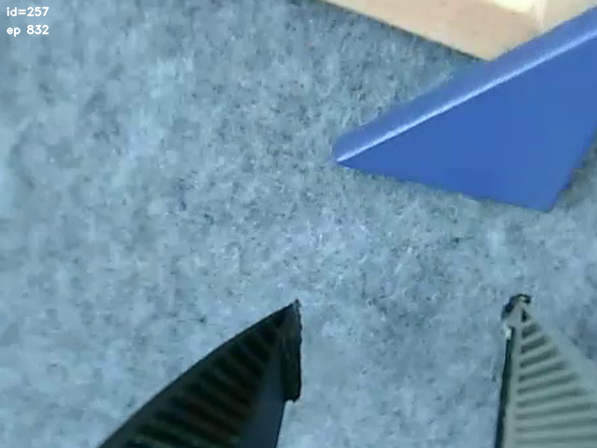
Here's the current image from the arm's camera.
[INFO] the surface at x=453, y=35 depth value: 11.0 cm
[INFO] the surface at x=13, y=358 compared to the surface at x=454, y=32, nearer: The surface at x=454, y=32
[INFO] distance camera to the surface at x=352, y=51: 12.0 cm
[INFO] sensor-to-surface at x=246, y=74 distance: 12.4 cm
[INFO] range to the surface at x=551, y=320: 13.8 cm
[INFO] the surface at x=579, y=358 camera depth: 10.0 cm
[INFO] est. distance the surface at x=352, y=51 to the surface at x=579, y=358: 7.2 cm
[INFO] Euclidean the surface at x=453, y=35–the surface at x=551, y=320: 7.2 cm
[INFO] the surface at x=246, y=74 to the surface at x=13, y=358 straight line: 9.3 cm
